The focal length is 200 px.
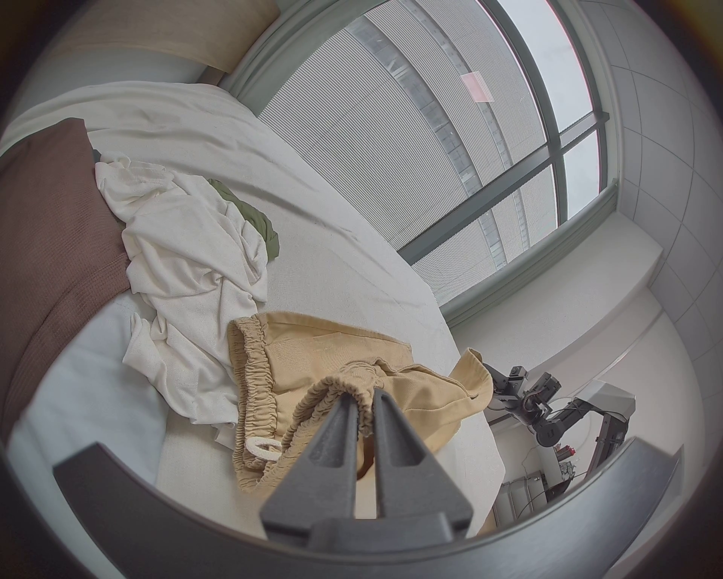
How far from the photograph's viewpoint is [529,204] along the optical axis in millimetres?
1220

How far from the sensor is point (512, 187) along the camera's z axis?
1.08 m

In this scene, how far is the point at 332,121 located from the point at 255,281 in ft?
3.55

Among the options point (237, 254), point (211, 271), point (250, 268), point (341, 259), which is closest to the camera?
point (211, 271)

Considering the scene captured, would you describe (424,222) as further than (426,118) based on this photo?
Yes

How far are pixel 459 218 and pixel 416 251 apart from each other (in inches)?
15.78

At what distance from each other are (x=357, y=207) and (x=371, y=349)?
3.480ft

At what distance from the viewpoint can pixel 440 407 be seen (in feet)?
0.34

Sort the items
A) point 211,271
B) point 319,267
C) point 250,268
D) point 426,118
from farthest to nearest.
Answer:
point 426,118 > point 319,267 > point 250,268 > point 211,271

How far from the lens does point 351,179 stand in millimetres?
1084

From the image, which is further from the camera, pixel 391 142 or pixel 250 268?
pixel 391 142

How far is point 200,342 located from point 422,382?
0.17m

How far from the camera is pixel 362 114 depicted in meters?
0.83

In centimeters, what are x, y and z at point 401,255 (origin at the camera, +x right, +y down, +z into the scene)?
(32.3, -26.8, 149.5)

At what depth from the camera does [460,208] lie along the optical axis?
51.03 inches

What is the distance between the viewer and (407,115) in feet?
2.82

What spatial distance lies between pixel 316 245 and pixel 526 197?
5.711 feet

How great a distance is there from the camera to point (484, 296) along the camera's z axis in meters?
1.65

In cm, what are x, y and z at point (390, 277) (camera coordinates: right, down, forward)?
(12.2, -5.0, 77.8)

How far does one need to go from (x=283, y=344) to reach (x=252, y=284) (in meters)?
0.09

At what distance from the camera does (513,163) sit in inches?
42.08

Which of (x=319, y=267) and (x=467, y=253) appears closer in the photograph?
(x=319, y=267)

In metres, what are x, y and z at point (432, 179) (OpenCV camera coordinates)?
(0.482, -0.739, 1.158)
